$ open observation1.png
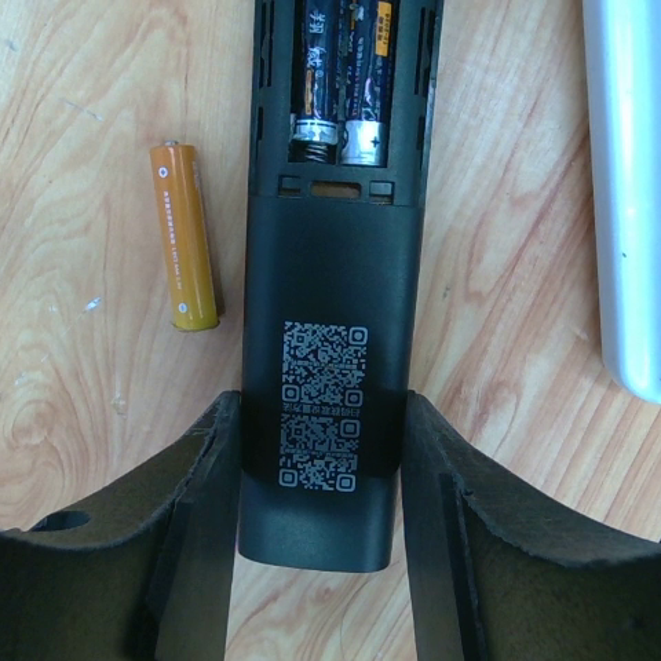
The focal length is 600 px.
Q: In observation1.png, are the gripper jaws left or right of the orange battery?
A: right
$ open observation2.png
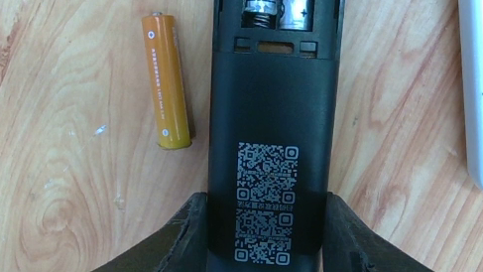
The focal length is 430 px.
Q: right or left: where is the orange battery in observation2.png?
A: left
